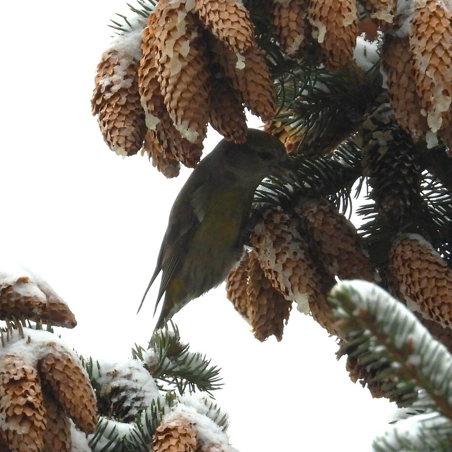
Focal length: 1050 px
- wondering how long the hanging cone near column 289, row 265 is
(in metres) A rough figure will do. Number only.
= 0.09
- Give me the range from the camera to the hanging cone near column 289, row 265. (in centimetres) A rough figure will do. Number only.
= 65
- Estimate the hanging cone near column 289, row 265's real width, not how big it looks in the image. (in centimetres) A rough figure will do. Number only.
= 3
